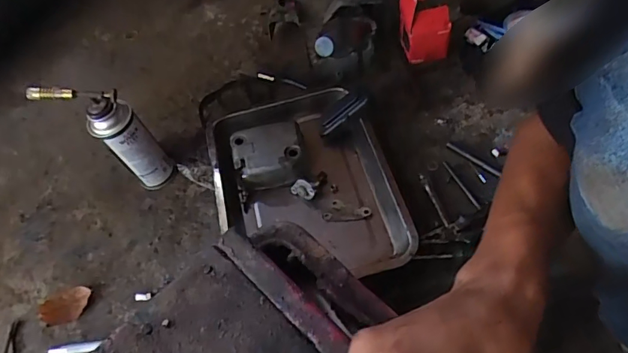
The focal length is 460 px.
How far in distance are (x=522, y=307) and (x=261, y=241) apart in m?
0.219

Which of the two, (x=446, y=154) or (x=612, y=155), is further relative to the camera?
(x=446, y=154)

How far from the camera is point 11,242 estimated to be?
0.785 metres

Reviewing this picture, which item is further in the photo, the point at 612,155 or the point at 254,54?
the point at 254,54

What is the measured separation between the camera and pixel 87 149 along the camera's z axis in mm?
894

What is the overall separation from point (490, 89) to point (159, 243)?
0.617 metres

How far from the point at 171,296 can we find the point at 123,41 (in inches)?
32.05

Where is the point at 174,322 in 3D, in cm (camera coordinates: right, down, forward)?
(-10.8, 11.4, 35.7)

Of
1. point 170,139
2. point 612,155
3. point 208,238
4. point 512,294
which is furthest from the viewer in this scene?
point 170,139

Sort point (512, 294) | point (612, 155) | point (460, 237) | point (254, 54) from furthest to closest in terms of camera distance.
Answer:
point (254, 54) → point (460, 237) → point (512, 294) → point (612, 155)

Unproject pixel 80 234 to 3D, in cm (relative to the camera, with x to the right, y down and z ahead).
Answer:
(-39.4, 9.8, 77.6)

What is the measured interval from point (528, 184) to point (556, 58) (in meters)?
0.541

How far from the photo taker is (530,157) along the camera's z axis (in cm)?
38.2

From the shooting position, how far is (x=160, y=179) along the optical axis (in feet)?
2.541

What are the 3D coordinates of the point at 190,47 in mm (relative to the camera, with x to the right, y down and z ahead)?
(-266, -280, 990)

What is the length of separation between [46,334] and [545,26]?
92.4cm

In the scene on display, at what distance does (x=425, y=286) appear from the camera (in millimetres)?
639

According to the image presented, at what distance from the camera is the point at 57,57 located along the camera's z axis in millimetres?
1018

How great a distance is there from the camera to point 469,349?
0.750 ft

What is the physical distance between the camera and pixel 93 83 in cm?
102.2

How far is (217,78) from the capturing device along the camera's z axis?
0.900 m

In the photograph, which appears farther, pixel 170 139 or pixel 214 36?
pixel 214 36

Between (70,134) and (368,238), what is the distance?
650 millimetres
